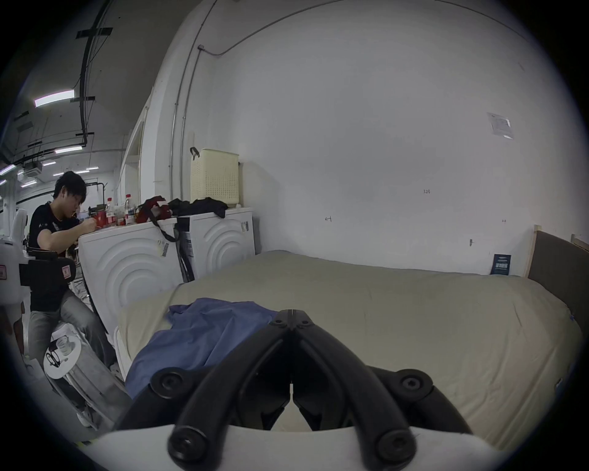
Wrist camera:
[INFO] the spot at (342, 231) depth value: 1.129 metres
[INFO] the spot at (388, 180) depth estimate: 0.922 metres
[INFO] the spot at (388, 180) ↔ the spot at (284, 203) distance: 0.763 metres
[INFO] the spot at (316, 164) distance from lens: 1.139 metres
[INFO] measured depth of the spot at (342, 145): 1.020 metres
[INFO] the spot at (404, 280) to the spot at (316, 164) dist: 0.907 metres
